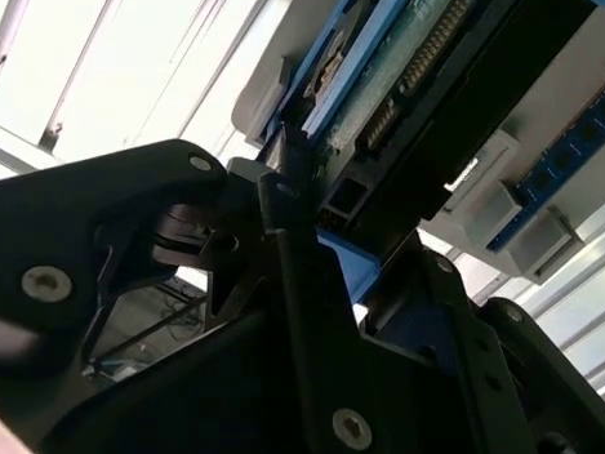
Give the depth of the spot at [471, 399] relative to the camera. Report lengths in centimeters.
8.2 centimeters, roughly.
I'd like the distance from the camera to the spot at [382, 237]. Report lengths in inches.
I'd estimate 4.9 inches.
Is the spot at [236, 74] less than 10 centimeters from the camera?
No.
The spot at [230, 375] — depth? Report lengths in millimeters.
Depth: 73 millimeters.
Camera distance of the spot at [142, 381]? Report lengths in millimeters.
66 millimeters from the camera.
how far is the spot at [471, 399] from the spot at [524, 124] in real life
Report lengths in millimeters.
Approximately 219 millimeters.
